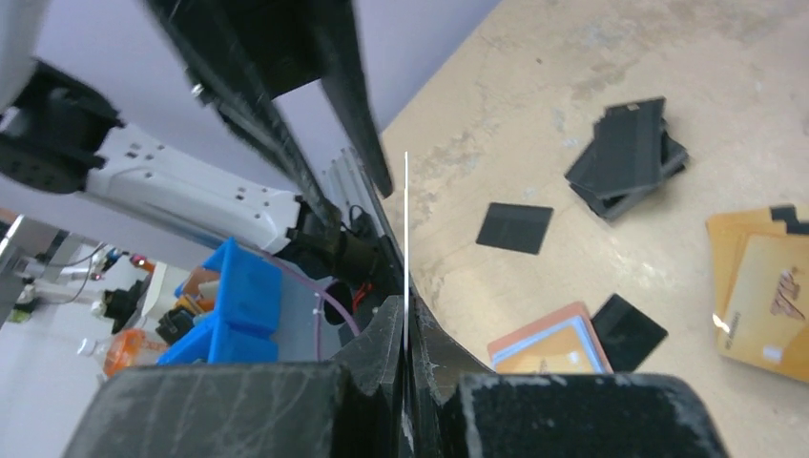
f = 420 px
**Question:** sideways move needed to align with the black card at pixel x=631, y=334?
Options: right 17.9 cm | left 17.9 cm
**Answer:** right 17.9 cm

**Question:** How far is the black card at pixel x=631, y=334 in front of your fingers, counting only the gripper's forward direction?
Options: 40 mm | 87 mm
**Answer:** 87 mm

